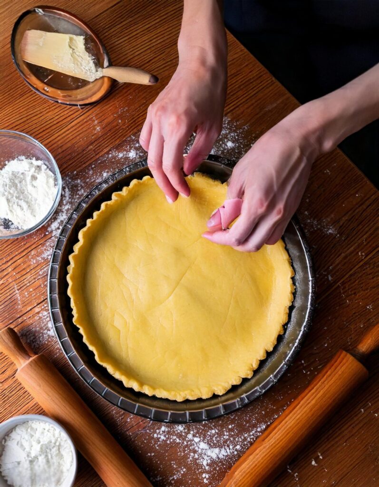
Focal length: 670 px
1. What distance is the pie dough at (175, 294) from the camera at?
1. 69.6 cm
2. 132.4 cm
1
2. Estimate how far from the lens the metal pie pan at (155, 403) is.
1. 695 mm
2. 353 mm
1
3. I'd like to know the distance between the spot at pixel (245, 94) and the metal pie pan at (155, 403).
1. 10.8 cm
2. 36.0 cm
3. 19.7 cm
2
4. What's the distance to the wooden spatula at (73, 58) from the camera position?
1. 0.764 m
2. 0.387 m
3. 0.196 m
1
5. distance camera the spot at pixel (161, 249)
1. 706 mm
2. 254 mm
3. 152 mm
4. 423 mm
1
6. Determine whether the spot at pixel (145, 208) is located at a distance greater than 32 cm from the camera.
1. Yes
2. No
1
